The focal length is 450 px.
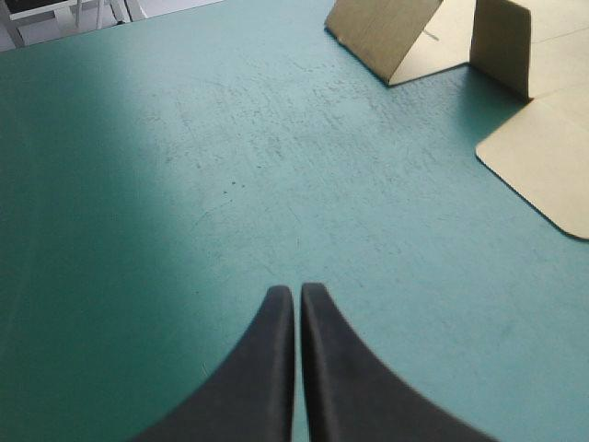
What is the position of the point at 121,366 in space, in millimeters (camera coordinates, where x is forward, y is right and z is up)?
(293, -108, -107)

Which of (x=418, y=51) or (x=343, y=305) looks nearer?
(x=343, y=305)

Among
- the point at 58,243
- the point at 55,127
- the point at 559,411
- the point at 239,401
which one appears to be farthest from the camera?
the point at 55,127

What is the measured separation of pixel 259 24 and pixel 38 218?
0.41m

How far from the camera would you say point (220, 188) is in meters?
0.41

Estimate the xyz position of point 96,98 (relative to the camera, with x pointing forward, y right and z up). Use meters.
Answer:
(0.542, -0.230, 0.118)

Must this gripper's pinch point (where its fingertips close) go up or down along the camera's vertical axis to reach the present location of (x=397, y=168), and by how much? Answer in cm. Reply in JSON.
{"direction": "up", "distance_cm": 5.9}

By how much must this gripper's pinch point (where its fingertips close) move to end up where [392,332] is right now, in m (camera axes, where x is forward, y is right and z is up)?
(0.174, 0.064, -0.055)

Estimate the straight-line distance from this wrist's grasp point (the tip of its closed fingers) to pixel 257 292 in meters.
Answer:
0.21

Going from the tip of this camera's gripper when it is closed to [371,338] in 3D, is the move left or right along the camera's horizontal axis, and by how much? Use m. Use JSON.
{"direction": "right", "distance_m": 0.050}

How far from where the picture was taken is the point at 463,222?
0.36m

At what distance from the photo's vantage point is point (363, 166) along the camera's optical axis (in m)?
0.41

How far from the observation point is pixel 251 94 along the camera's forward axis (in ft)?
1.71

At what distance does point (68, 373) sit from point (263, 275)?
13.9 centimetres

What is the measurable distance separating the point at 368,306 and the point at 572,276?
5.55 inches

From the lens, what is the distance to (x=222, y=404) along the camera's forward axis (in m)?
0.07

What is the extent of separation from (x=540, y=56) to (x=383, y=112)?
0.21 metres

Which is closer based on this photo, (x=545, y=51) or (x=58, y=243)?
(x=58, y=243)

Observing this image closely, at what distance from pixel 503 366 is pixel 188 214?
25.7 centimetres

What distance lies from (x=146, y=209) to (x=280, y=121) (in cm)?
16.7

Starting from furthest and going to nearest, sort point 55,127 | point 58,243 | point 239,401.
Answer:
point 55,127 → point 58,243 → point 239,401

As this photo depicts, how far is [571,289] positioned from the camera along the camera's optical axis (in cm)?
30.7

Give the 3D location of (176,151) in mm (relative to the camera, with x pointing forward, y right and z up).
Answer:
(454, -114, 47)

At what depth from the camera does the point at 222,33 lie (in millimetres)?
642

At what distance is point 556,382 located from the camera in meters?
0.27

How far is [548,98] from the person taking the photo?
0.47m

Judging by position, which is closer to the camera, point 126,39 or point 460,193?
point 460,193
